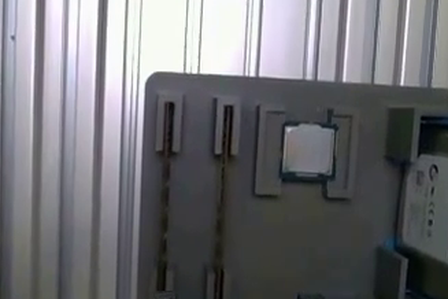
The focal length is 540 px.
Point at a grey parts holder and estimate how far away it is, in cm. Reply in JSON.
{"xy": [281, 235], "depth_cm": 35.6}
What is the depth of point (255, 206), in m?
0.353
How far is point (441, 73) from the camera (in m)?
0.359
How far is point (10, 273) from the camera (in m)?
0.359
